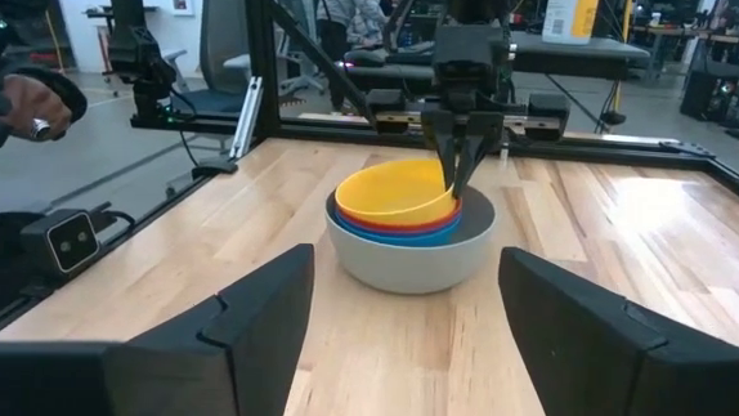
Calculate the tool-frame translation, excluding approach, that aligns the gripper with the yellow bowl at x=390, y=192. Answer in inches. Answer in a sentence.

To line the gripper up with the yellow bowl at x=390, y=192 in its own frame, it should move 0.1 inches right and 3.7 inches down.

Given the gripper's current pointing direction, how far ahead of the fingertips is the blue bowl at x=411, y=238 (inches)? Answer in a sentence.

The along-axis distance from the fingertips to the blue bowl at x=411, y=238 works out to 8.0 inches.

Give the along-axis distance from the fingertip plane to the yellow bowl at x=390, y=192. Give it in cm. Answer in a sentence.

The yellow bowl at x=390, y=192 lies ahead of the gripper tips, along the gripper axis, by 29.4 centimetres.

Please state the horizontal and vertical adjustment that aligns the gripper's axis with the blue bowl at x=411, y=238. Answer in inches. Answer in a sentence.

The in-plane displacement from the gripper axis to the blue bowl at x=411, y=238 amounts to 0.7 inches right and 3.9 inches down.

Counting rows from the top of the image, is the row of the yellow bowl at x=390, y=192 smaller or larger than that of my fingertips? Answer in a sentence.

The row number is smaller for the yellow bowl at x=390, y=192.

